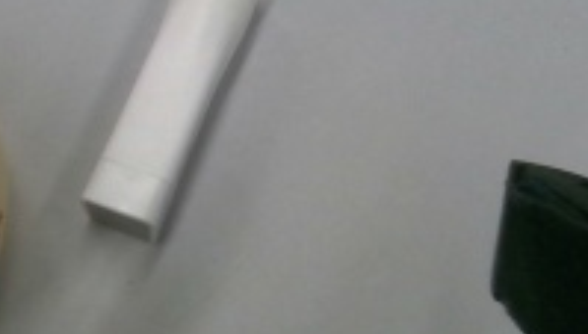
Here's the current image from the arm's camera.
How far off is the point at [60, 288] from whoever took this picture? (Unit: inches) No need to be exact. 6 inches
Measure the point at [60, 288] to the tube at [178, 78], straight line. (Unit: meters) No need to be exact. 0.06 meters
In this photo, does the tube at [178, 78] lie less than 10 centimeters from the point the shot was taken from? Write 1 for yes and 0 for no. 0
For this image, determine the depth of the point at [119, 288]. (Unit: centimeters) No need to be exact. 16 centimeters
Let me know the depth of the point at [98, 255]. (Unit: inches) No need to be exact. 7 inches
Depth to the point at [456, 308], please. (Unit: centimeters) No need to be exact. 18 centimeters
